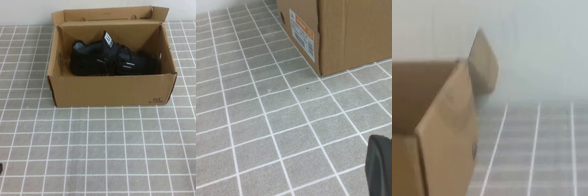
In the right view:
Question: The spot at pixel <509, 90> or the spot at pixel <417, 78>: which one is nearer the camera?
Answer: the spot at pixel <417, 78>

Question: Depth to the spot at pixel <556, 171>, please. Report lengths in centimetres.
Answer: 58.4 cm

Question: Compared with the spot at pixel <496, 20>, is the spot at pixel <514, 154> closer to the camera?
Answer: yes

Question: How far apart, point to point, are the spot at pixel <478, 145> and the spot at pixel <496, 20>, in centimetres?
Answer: 20.0 cm

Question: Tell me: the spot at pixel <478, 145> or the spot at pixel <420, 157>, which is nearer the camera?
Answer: the spot at pixel <420, 157>

